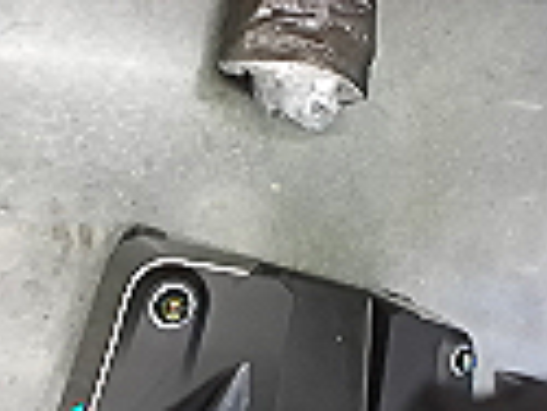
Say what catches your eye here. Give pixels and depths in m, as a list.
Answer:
- trash bag (299, 37): 0.699 m

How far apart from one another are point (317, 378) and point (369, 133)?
2.046 feet

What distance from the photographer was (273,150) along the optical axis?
35.01 inches

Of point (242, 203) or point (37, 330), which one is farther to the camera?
point (242, 203)

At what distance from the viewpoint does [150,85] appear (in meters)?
0.785

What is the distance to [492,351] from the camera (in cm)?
121.4

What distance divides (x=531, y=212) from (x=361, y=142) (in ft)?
2.453

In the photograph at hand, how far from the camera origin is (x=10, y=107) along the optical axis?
0.709m

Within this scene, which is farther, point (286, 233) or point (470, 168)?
point (470, 168)

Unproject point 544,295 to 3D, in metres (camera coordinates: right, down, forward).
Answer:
(0.957, 0.317, 1.334)

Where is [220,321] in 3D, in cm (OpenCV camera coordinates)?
(-6.8, 15.3, 53.1)

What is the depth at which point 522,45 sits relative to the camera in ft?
4.136

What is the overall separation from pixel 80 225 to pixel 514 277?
4.172 feet

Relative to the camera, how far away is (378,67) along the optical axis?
1.017 metres

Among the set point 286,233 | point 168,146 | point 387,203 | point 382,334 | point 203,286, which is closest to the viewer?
point 203,286

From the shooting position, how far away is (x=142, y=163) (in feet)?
2.552

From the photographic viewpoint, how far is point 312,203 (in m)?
0.933

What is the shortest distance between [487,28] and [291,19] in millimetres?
829
